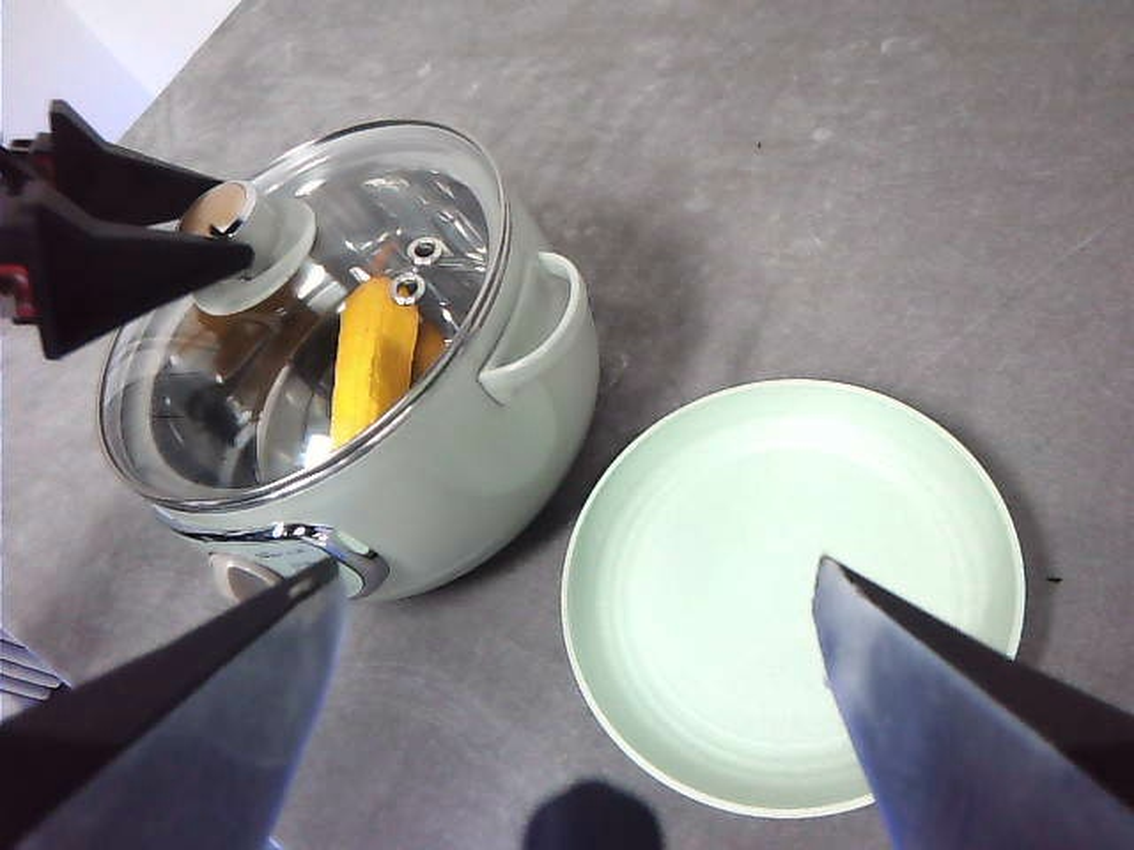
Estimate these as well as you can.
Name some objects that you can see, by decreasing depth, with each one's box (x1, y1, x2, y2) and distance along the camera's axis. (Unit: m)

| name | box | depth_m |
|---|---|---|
| yellow corn cob | [413, 319, 445, 381] | 0.485 |
| yellow corn cob | [331, 276, 418, 448] | 0.453 |
| light green electric pot | [101, 122, 597, 599] | 0.444 |
| light green plate | [562, 381, 1024, 818] | 0.392 |

